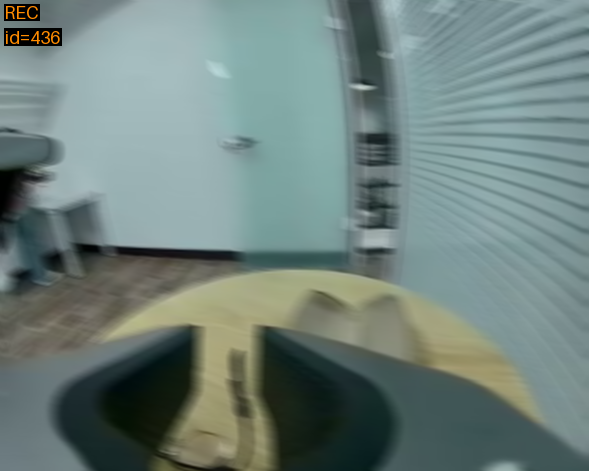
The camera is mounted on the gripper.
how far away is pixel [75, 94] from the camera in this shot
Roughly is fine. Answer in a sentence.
I'd say 5 ft.
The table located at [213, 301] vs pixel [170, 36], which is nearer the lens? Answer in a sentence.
The table located at [213, 301] is closer to the camera.
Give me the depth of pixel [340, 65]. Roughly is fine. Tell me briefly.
Depth: 4 ft.
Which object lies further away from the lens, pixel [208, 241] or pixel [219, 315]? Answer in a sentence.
Pixel [208, 241] is the farther one.
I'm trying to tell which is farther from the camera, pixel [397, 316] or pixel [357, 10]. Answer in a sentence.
Pixel [357, 10] is further.
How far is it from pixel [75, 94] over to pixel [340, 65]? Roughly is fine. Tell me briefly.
About 8 ft.
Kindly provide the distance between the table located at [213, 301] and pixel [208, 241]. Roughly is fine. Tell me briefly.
Close to 5 ft.
